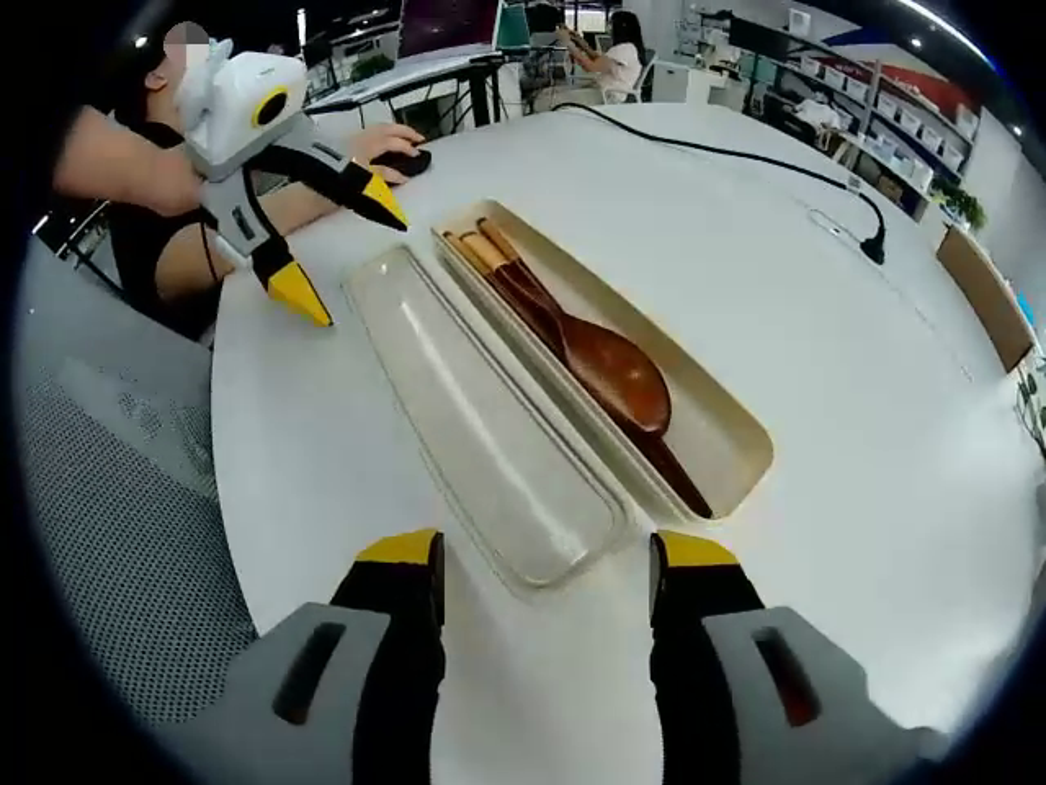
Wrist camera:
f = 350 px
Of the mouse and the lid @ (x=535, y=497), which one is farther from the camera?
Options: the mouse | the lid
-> the mouse
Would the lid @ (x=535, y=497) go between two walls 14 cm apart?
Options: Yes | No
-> Yes
